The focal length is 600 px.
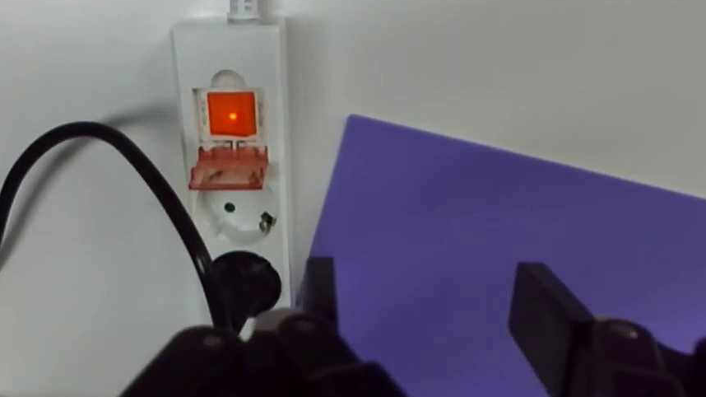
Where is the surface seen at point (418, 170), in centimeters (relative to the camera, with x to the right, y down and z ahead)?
(3.5, -1.5, 33.3)

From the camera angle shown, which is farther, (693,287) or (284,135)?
(693,287)

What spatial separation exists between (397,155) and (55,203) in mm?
192

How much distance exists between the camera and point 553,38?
311mm

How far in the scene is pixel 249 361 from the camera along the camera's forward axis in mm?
117

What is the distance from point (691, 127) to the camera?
1.096 ft

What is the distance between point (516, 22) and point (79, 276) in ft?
0.912

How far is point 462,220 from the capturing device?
1.136 feet

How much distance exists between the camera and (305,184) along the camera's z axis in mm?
332

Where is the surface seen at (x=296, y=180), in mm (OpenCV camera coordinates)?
(-31, -10, 331)

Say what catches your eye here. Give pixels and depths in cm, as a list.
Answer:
- big switch (230, 114): 27.4 cm

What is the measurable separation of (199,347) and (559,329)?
0.080 metres

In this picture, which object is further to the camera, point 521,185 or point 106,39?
point 521,185

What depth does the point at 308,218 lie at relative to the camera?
34.0 cm

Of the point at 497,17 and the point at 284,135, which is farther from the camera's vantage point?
the point at 497,17

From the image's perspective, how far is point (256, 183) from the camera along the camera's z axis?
28.0 centimetres

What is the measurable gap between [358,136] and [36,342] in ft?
0.776

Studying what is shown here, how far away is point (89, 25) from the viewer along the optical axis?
11.60 inches
